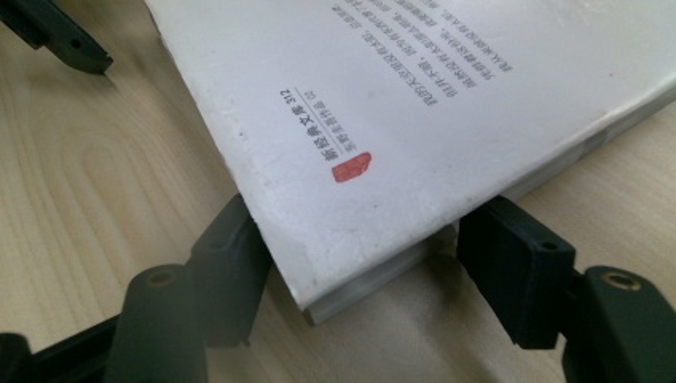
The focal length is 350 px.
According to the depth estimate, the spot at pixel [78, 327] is 96 millimeters from the camera.
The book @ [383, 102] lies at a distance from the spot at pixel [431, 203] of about 28 millimeters.
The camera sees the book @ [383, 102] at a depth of 84 millimeters.
